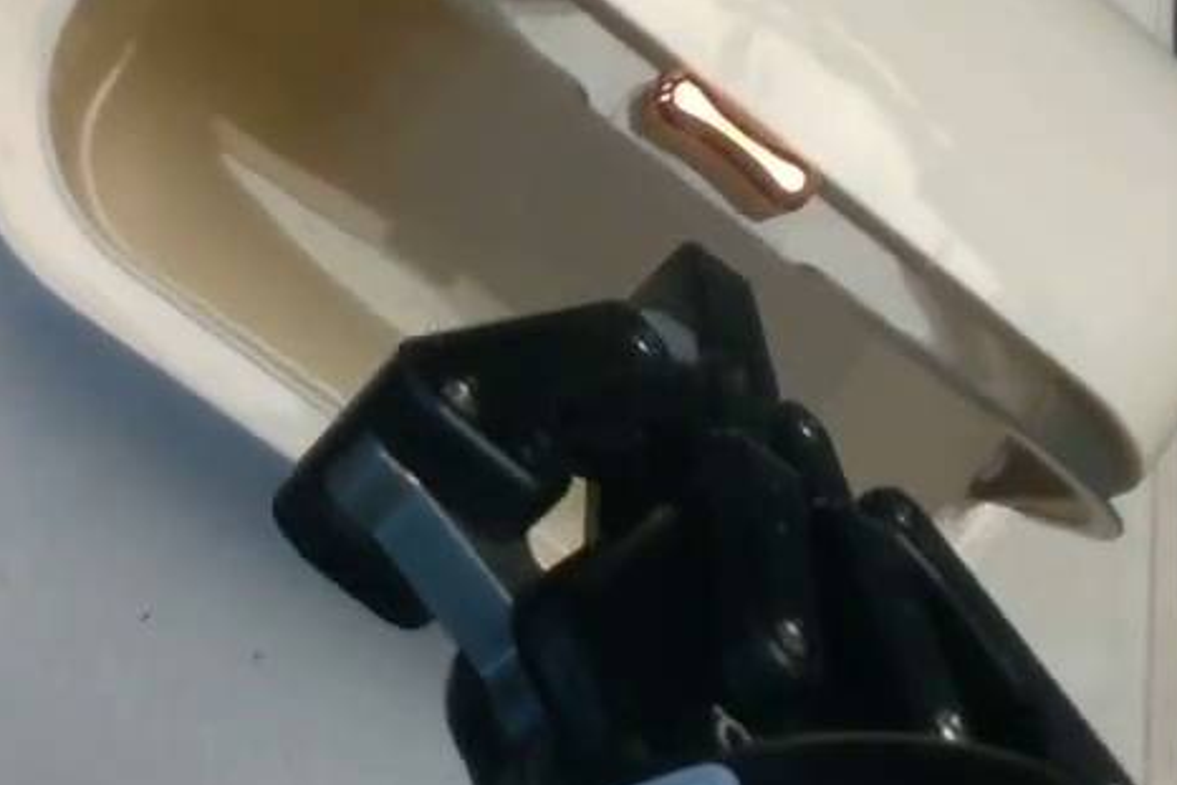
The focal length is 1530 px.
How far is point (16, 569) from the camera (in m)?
0.574
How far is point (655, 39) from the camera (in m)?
0.337
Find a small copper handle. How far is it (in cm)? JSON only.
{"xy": [685, 114], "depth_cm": 34.2}
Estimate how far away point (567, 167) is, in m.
0.592
